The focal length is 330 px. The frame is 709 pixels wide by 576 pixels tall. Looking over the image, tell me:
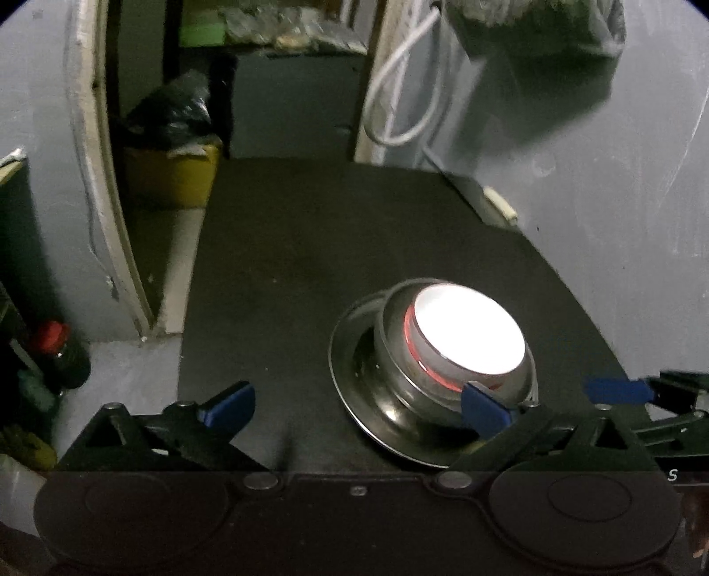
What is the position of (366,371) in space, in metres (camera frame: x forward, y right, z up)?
(0.215, 0.004, -0.043)

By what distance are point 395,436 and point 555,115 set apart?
495 millimetres

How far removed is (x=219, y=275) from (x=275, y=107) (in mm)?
907

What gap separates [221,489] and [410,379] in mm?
146

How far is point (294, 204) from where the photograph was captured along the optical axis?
0.407 meters

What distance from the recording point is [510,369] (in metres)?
0.189

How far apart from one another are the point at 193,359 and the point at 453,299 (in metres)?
0.200

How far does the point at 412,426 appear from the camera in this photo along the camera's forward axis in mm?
194

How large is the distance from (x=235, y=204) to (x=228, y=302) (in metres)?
0.169

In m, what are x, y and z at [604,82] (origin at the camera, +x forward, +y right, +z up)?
(0.277, 0.327, 0.301)

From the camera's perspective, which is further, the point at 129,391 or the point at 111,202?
the point at 129,391

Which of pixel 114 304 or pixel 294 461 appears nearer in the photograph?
pixel 294 461

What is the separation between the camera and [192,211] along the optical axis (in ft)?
5.094

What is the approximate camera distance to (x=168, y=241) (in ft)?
4.479

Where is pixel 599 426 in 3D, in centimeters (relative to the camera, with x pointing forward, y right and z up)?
(7.1, 6.7, -3.4)

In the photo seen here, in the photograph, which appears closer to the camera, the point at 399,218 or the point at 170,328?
the point at 399,218

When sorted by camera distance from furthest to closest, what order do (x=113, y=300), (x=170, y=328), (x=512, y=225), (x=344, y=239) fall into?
(x=170, y=328) > (x=113, y=300) > (x=512, y=225) > (x=344, y=239)

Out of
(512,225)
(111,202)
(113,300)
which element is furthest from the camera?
(113,300)

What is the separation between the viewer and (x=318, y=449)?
206 mm

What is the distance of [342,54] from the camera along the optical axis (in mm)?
878

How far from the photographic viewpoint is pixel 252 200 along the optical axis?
0.397 m

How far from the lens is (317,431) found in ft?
0.706

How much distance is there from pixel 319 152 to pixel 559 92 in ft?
2.969
